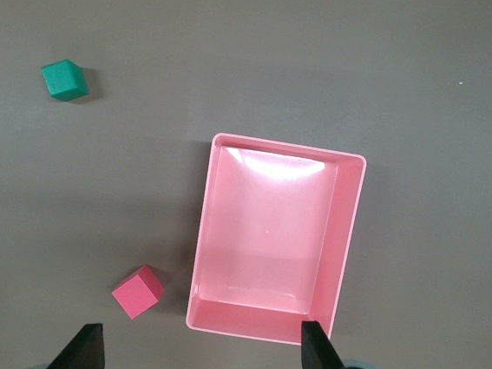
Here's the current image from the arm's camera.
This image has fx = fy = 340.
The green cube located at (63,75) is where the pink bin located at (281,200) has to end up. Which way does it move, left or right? Left.
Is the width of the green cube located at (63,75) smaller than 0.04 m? No.
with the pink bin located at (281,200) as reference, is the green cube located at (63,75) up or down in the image Up.
